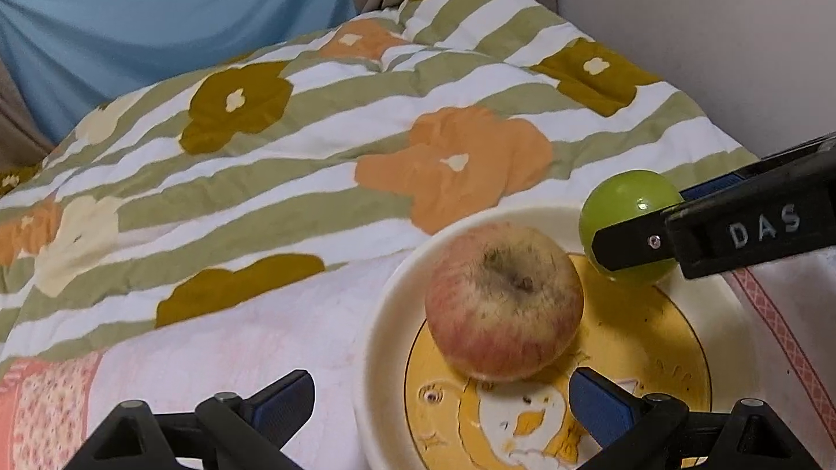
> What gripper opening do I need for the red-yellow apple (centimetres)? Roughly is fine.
Maybe 7 cm.
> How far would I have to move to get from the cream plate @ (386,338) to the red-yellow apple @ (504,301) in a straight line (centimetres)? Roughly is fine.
Looks like 7 cm.
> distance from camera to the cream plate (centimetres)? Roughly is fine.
Its depth is about 21 cm.
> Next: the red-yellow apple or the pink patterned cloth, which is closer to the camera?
the red-yellow apple
